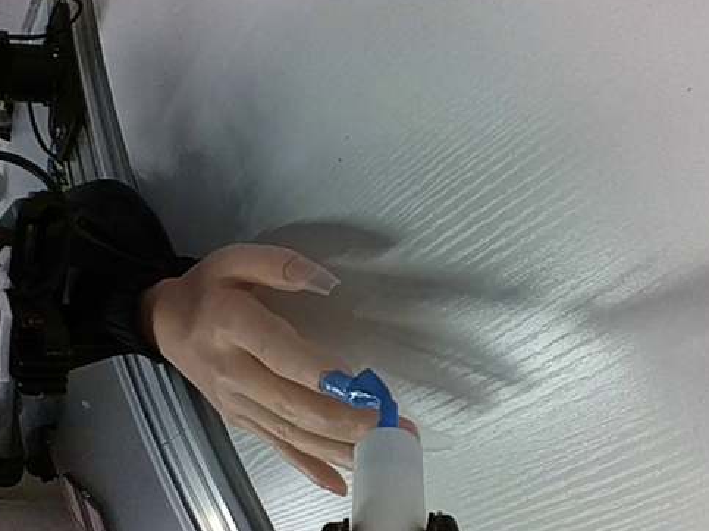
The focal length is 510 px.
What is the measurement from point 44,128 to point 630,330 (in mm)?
610

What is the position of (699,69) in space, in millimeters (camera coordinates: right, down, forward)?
(111, -66, 129)

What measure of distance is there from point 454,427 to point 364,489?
11.8 cm

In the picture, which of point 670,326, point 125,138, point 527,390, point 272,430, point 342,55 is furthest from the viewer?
point 125,138

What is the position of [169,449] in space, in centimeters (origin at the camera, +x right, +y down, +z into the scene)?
(-14.6, 14.2, 35.9)

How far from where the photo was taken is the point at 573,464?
0.557 ft

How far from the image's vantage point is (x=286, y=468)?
11.13 inches

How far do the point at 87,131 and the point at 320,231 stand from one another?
1.013 feet

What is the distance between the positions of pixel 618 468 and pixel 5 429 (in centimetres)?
67.9

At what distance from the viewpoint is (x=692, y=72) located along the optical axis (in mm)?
131

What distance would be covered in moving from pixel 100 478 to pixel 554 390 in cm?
52.9

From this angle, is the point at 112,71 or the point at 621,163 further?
the point at 112,71

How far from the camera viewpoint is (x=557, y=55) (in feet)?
0.530

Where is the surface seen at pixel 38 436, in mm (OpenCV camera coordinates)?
(-459, 239, 603)

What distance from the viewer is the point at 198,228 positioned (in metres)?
0.317

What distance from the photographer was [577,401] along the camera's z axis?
6.61 inches

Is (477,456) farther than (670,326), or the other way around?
(477,456)

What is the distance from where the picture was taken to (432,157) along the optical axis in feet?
0.657

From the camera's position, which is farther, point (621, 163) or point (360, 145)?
point (360, 145)

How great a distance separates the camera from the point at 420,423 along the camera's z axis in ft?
0.704

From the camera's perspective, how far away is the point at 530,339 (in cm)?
17.9

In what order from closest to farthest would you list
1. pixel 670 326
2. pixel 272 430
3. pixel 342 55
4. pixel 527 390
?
1. pixel 670 326
2. pixel 527 390
3. pixel 272 430
4. pixel 342 55

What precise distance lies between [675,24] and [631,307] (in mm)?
99
